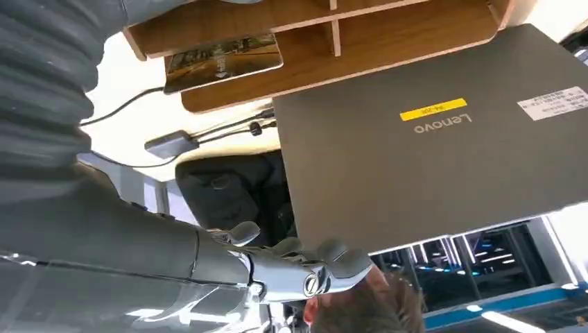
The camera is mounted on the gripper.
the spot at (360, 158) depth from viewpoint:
337 mm.
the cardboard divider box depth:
Not found.
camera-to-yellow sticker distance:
356 mm.
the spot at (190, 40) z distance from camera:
158 mm.
